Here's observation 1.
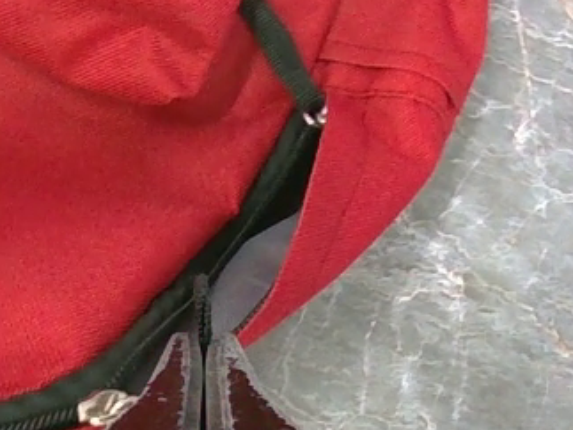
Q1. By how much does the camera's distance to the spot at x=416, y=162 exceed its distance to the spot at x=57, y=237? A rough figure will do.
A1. 3 centimetres

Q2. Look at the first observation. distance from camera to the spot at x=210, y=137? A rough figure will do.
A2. 23 centimetres

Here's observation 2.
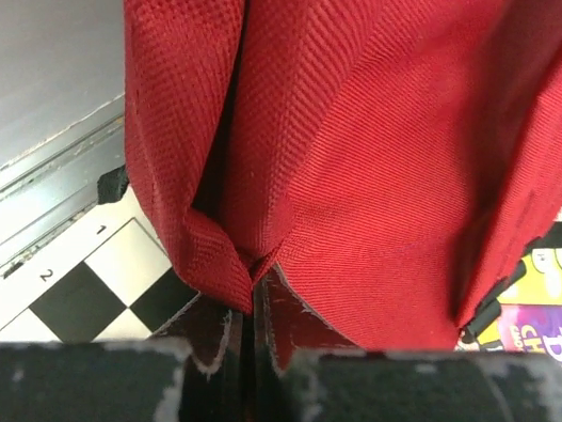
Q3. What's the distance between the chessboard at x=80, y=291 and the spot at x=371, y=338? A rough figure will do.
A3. 16 centimetres

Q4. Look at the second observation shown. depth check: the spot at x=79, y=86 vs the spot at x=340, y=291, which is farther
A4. the spot at x=79, y=86

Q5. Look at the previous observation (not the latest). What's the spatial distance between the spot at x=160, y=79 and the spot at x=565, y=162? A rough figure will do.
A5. 17 centimetres

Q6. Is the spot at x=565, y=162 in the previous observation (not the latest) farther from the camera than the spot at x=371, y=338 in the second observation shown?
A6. yes

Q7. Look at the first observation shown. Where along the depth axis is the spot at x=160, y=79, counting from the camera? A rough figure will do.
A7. 23 centimetres

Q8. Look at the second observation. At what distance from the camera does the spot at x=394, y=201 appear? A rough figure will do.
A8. 21 centimetres

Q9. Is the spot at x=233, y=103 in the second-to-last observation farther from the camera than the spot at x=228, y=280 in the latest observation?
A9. yes

